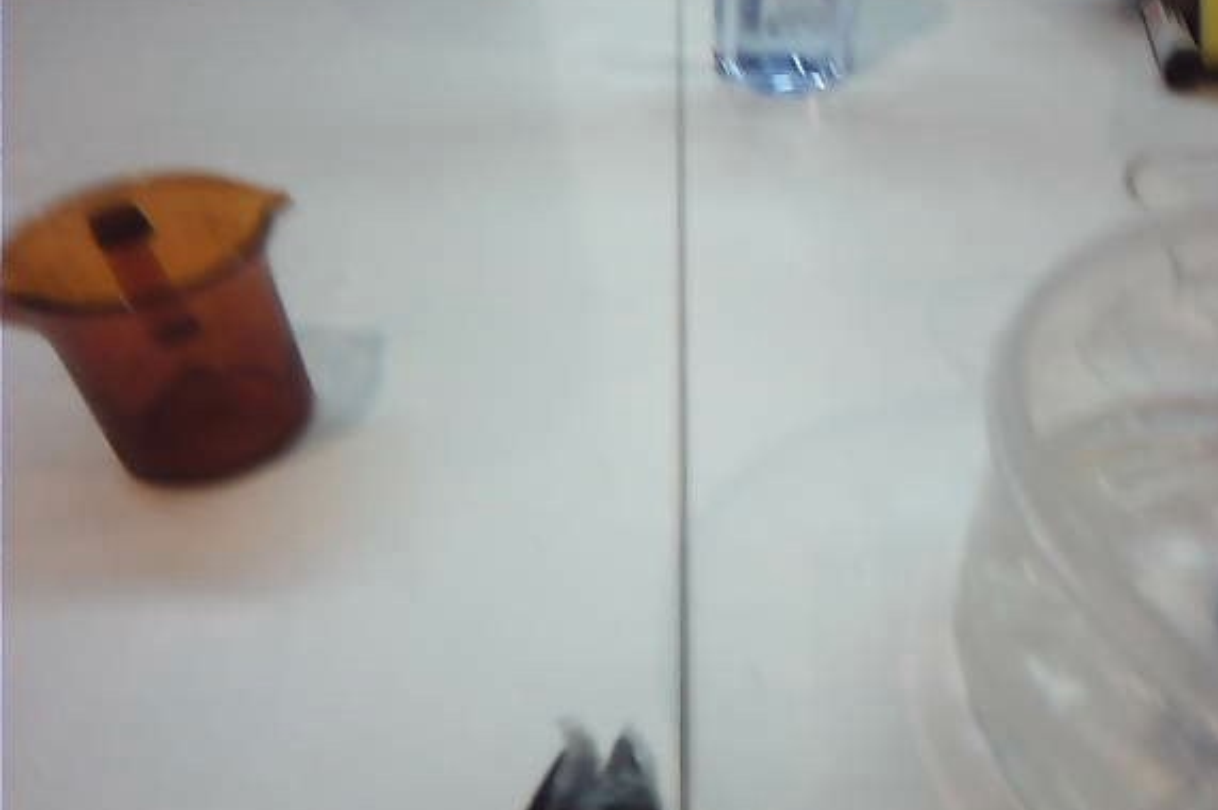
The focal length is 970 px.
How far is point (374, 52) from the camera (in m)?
0.439
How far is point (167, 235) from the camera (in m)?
0.244
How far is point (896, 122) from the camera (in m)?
0.390
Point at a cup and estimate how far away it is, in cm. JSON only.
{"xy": [158, 320], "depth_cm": 21.0}
